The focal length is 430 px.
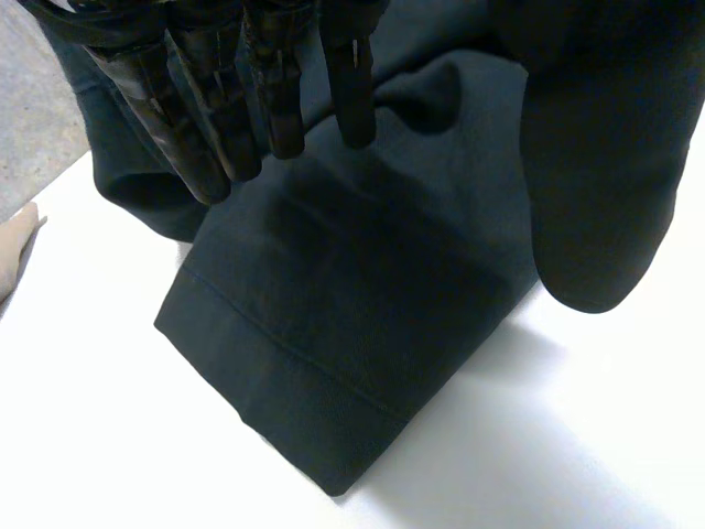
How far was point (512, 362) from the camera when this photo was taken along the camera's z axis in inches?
6.85

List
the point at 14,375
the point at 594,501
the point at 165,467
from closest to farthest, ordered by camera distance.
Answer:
the point at 594,501
the point at 165,467
the point at 14,375

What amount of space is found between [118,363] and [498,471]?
23.6 centimetres

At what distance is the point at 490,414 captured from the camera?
16.4cm

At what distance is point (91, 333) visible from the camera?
305 mm

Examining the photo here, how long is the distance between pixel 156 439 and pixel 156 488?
2.8cm

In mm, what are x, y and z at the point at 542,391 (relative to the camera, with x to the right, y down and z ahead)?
(72, 47, 164)

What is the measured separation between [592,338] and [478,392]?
51mm

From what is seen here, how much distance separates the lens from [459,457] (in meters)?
0.16

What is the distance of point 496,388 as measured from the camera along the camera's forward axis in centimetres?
17.0

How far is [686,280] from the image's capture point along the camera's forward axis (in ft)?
0.57

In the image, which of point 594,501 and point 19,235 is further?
point 19,235

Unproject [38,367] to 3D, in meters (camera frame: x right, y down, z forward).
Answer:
(-0.224, 0.071, 0.304)

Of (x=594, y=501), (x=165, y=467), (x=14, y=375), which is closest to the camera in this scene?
(x=594, y=501)

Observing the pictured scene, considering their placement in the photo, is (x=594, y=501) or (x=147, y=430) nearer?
(x=594, y=501)

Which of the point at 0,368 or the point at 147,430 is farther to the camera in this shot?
the point at 0,368

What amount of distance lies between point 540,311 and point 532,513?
0.08 metres

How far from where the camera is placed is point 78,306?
1.090 ft

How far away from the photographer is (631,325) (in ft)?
0.56

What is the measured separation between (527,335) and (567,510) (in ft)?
0.21

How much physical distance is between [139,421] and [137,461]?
0.081 ft

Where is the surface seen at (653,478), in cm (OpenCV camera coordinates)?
(9.8, 6.9, 13.9)

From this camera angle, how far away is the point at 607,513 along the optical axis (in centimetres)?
13.7
